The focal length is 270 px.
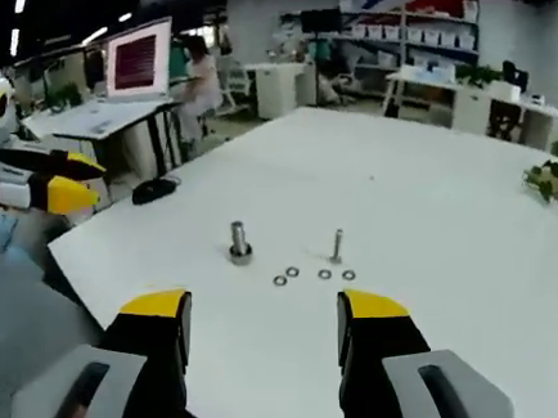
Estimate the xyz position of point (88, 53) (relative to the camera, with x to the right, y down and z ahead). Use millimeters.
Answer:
(-3984, -3148, 3934)

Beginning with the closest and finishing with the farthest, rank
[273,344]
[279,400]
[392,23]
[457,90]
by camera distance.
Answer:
[279,400] → [273,344] → [457,90] → [392,23]

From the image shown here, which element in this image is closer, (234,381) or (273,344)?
(234,381)

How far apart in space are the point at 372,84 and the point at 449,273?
17.176 ft

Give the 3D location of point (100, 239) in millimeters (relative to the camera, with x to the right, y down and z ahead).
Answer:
(-350, 73, 456)

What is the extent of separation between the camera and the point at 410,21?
143.54 inches

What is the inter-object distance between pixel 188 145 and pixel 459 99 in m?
2.792

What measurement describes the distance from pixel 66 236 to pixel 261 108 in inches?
135.25

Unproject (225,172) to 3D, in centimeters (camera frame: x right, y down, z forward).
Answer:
(-13.6, -9.2, 68.4)

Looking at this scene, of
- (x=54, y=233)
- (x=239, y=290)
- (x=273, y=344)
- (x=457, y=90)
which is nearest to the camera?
(x=273, y=344)

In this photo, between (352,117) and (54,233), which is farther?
(352,117)

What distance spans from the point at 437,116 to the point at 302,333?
3.968m

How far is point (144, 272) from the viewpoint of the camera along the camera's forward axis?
0.394m

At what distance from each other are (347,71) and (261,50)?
2.372m

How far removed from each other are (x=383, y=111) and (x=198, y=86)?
213.4 cm

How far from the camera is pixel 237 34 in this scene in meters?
5.531

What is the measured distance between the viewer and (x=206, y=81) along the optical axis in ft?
7.406

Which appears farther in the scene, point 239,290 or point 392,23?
point 392,23

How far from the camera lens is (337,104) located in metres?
4.117

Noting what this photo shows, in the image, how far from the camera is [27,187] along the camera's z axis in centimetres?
15.3

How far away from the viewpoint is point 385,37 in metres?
4.081

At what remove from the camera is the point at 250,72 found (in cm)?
355.3

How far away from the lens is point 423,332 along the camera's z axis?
0.286 m
